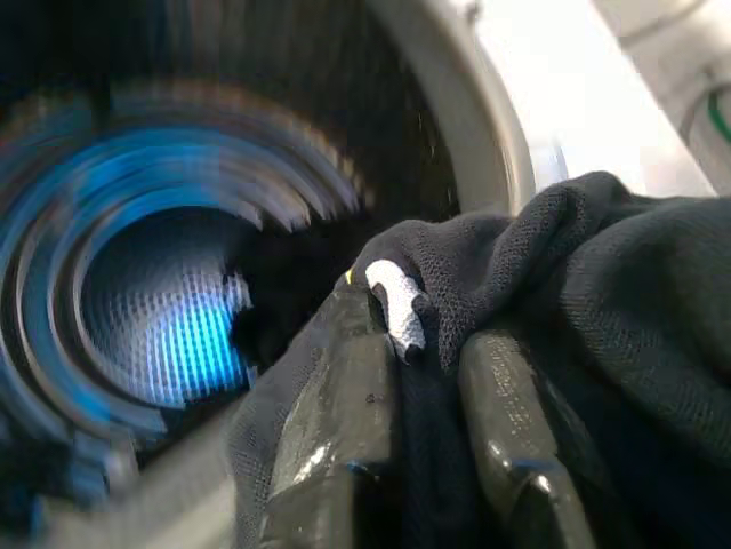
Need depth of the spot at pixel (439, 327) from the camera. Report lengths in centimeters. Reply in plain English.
The spot at pixel (439, 327) has a depth from the camera of 8.2 cm.
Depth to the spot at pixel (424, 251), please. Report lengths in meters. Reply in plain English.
The spot at pixel (424, 251) is at a depth of 0.092 m.
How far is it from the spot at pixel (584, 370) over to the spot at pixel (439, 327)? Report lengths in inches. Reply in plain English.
The direct distance between the spot at pixel (584, 370) and the spot at pixel (439, 327) works out to 1.1 in.
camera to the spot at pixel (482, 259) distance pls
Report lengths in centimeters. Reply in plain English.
The z-distance from the camera to the spot at pixel (482, 259) is 9.2 cm.
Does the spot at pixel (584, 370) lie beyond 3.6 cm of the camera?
yep
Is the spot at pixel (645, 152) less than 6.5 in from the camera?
nope
